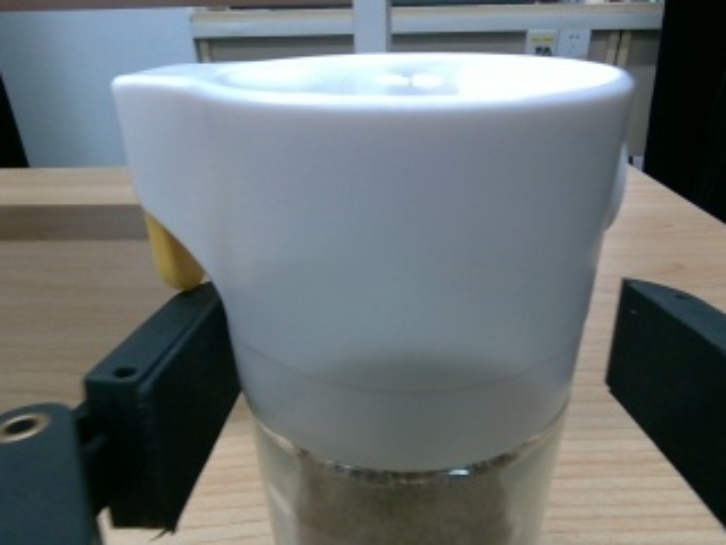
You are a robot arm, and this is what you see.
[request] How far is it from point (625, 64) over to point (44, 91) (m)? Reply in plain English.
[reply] Roughly 1.62 m in a straight line.
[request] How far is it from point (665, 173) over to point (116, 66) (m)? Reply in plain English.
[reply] Roughly 1.48 m in a straight line.
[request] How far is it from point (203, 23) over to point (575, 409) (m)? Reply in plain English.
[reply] Roughly 1.44 m in a straight line.
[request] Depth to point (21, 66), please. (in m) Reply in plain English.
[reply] Point (21, 66) sits about 1.38 m away.
